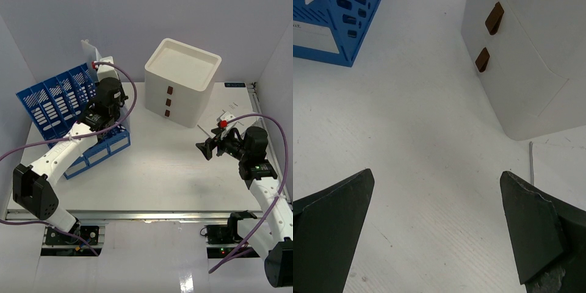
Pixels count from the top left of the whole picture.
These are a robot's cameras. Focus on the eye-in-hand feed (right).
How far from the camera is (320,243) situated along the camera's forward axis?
90mm

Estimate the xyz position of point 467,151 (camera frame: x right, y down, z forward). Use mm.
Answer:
(43, 8, 371)

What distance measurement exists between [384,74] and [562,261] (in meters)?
0.412

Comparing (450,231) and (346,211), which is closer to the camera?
(346,211)

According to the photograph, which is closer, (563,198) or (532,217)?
(532,217)

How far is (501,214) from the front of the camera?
333 millimetres

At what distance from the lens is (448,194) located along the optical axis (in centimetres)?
34.1

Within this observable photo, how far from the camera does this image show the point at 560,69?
0.244 m

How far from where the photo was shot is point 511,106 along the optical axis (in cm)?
34.6

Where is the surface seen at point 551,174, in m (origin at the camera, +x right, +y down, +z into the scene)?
(0.171, 0.043, 0.359)

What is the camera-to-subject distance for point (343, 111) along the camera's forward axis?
1.274ft

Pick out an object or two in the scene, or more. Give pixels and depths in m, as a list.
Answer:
- thin grey stick (531,161): 0.370 m

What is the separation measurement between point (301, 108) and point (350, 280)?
269 millimetres

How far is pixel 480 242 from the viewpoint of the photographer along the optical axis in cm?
31.6

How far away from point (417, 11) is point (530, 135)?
1.142 ft

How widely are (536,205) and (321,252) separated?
0.085 m

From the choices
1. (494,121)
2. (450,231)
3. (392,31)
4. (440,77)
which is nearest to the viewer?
(450,231)

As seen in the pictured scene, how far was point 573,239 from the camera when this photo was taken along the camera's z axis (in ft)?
0.215
